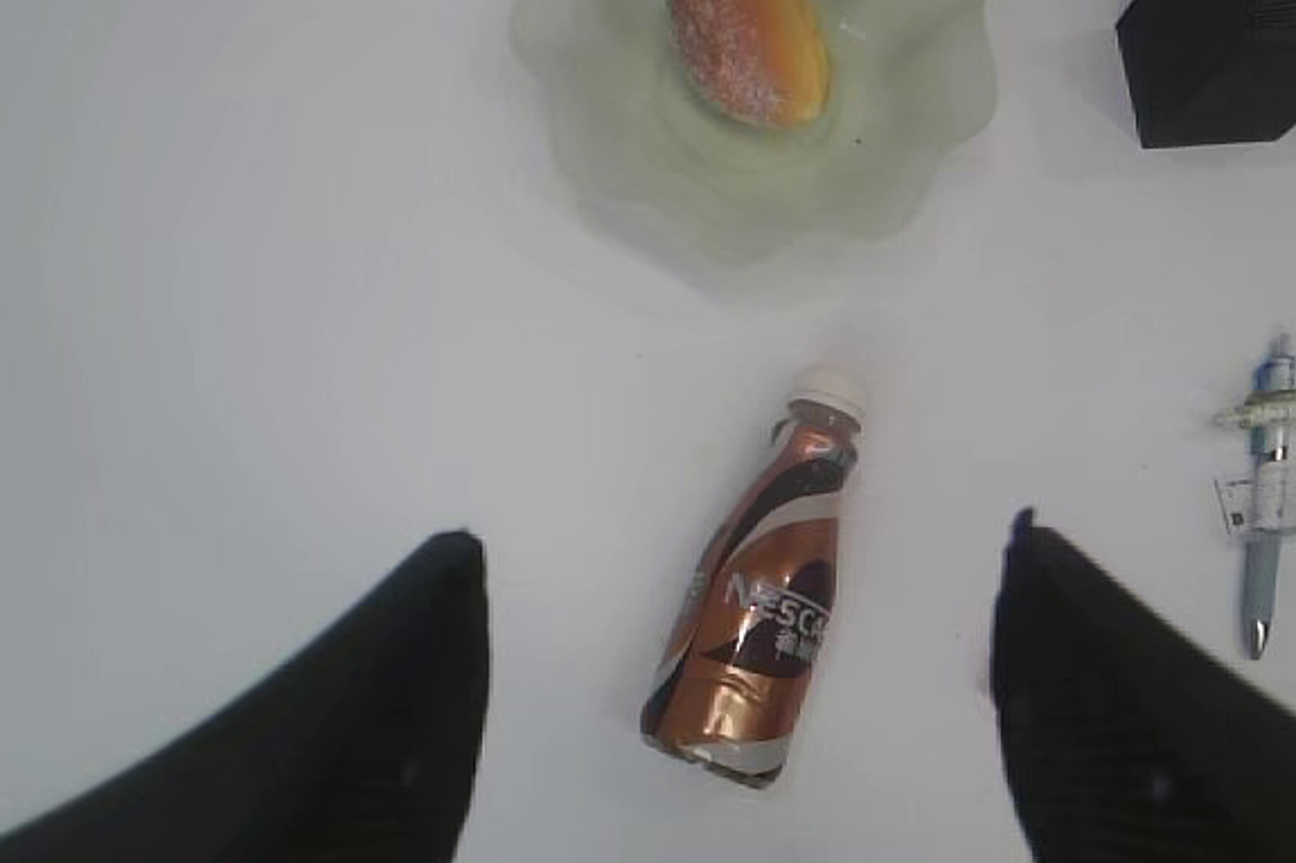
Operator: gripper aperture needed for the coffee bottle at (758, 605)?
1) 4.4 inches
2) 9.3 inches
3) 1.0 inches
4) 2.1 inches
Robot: 4
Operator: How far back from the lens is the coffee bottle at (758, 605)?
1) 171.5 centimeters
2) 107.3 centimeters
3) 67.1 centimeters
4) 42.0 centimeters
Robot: 4
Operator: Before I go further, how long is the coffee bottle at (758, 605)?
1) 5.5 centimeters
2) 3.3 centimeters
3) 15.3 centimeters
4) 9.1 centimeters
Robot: 3
